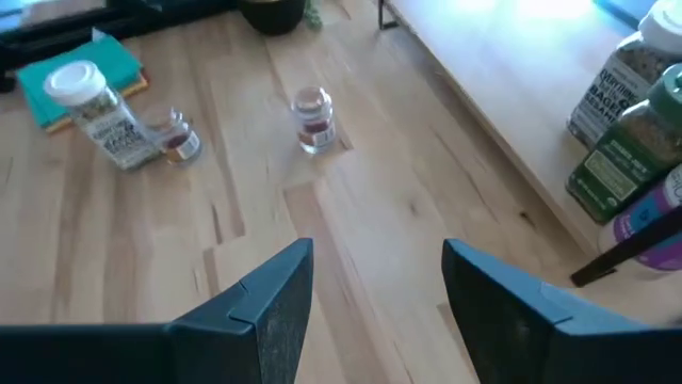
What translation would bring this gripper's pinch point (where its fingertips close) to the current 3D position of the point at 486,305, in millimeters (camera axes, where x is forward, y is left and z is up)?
(-31, -21, -7)

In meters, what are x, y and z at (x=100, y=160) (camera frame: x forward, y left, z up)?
(0.387, 0.280, 0.037)

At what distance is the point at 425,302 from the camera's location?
28.0cm

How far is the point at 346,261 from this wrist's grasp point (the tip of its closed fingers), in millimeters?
199

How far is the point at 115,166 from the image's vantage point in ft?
1.249

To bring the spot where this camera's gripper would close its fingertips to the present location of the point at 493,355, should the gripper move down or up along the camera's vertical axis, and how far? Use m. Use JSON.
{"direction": "down", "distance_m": 0.018}

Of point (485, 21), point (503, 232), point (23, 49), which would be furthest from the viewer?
point (23, 49)

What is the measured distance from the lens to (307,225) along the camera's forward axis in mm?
325

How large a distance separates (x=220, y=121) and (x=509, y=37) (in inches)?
13.62

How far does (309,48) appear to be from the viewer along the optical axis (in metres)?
0.471

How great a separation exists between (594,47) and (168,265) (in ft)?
1.590

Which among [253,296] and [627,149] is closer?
[253,296]

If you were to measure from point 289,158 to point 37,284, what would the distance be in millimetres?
258

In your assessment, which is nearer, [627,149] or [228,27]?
[627,149]

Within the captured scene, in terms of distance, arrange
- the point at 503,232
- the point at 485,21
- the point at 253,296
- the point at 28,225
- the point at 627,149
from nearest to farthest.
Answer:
the point at 253,296 < the point at 627,149 < the point at 503,232 < the point at 28,225 < the point at 485,21

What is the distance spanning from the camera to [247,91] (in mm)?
433

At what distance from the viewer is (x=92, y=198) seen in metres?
0.359

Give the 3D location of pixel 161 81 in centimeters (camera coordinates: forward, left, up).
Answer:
(45.6, 24.8, 14.9)

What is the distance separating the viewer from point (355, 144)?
0.374 m

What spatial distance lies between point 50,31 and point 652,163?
717 millimetres

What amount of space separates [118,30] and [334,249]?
0.475 metres

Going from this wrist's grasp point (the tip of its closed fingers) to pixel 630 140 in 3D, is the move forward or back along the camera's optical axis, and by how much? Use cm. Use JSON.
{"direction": "forward", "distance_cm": 9.8}

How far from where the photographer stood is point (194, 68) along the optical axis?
18.29 inches

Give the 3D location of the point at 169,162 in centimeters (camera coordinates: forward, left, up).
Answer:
(37.1, 19.2, 3.3)

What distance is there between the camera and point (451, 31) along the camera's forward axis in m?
0.398

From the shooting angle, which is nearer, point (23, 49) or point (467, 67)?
point (467, 67)

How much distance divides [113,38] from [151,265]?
1.181 feet
